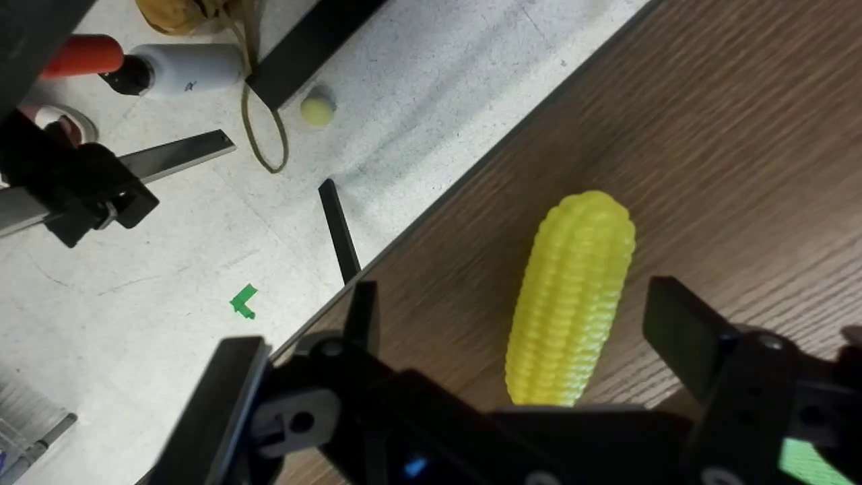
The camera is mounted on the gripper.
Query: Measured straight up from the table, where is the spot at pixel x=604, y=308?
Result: 0.042 m
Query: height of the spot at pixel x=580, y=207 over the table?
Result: 0.033 m
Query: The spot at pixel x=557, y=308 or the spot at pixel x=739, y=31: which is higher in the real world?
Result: the spot at pixel x=557, y=308
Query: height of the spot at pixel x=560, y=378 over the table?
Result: 0.042 m
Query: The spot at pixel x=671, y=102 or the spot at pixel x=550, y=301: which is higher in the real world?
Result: the spot at pixel x=550, y=301
